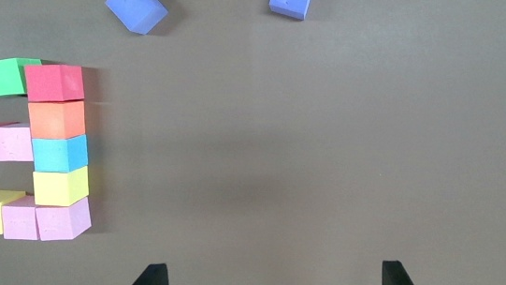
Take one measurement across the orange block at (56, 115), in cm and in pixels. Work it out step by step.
Actual size ≈ 6.0 cm
Edge pixels: (56, 104), (57, 138)
Size in pixels = √((57 - 56)² + (138 - 104)²) = 34 px
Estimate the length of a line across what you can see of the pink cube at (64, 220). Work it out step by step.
Actual size ≈ 5.9 cm
Edge pixels: (61, 207), (68, 239)
Size in pixels = √((68 - 61)² + (239 - 207)²) = 33 px
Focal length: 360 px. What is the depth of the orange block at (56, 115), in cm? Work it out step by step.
Distance from the camera = focal length · actual size / size in pixels = 360 · 6.0 / 34 = 63.5 cm
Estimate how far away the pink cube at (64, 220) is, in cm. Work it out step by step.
Distance from the camera = focal length · actual size / size in pixels = 360 · 5.9 / 33 = 64.4 cm
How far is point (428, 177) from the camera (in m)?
0.685
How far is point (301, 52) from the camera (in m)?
0.650
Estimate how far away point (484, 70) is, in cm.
65.0
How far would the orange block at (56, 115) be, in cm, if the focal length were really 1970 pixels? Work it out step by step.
Distance from the camera = focal length · actual size / size in pixels = 1970 · 6.0 / 34 = 347.6 cm
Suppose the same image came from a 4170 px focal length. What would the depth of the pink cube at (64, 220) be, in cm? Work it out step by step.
Distance from the camera = focal length · actual size / size in pixels = 4170 · 5.9 / 33 = 745.5 cm
